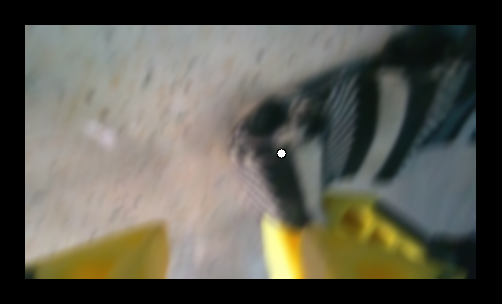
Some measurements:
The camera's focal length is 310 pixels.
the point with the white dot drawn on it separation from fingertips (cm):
3.0
